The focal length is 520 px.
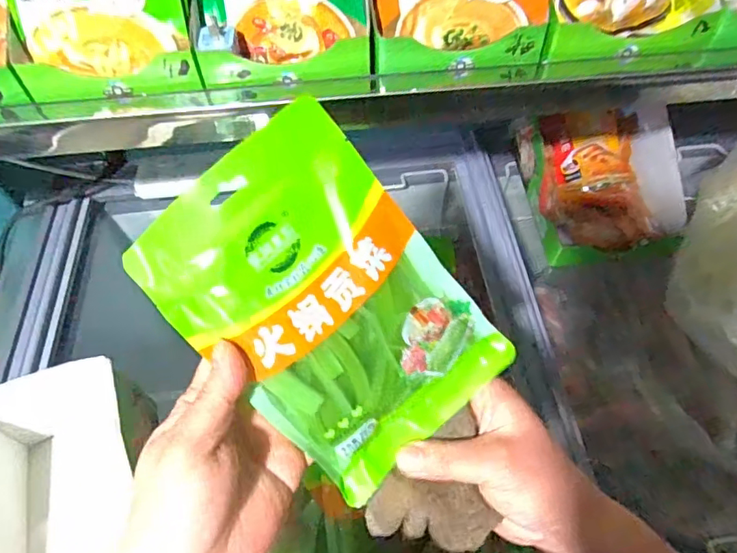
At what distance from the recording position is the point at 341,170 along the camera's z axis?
293 millimetres

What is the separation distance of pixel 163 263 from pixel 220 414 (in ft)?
0.279

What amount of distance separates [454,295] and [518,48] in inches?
11.04

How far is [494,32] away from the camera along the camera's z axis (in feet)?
1.511

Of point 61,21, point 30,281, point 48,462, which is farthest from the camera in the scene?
point 30,281

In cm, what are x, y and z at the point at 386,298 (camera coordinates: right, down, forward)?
(1.0, 1.3, 30.2)

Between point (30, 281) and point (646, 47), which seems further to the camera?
point (30, 281)

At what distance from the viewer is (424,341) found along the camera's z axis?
0.304 m

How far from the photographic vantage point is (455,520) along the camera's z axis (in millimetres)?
312

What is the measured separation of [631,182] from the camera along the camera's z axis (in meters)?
0.723

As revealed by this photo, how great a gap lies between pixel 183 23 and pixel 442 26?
8.85 inches

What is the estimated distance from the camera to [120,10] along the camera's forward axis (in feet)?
1.423

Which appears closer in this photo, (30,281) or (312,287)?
(312,287)

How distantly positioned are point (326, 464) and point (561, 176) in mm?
573

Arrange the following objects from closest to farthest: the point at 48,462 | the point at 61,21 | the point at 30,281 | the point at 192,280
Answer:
the point at 192,280
the point at 61,21
the point at 48,462
the point at 30,281

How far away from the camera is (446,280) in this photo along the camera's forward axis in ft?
1.037

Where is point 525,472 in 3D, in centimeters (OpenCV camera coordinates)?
(9.0, 11.2, 29.5)

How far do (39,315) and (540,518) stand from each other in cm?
70.5

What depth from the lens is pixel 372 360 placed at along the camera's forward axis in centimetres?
29.7

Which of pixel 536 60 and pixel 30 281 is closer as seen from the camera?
pixel 536 60

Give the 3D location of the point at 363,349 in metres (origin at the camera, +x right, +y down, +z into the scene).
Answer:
(-0.003, 0.042, 0.297)

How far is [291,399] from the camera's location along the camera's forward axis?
29.3cm

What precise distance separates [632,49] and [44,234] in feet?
2.657
